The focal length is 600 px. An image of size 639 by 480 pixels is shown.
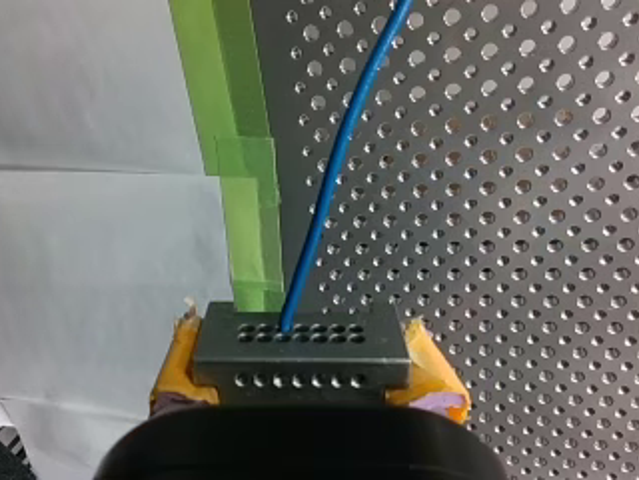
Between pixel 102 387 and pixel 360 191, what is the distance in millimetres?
313

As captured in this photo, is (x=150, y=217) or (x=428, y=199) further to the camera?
(x=150, y=217)

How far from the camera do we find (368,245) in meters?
0.41

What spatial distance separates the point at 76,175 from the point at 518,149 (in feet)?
0.99

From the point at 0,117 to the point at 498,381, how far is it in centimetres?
40.5

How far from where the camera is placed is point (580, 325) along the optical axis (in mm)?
410

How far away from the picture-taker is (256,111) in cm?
38.3

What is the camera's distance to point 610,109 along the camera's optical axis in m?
0.35

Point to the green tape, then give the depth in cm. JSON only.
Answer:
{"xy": [246, 151], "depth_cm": 39.7}

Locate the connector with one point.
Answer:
(302, 345)

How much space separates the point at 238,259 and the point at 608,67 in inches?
10.17

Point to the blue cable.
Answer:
(336, 169)

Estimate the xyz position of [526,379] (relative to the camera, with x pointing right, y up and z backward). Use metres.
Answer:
(0.146, -0.098, -0.430)

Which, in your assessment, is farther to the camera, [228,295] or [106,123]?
[228,295]

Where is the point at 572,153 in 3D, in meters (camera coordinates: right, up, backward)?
(0.146, 0.050, -0.359)

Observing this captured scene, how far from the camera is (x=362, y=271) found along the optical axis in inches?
16.60

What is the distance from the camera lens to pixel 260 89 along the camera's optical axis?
1.237 ft

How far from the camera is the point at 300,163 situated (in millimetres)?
393

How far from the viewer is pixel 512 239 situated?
1.273 ft

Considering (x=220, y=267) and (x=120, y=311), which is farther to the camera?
(x=120, y=311)
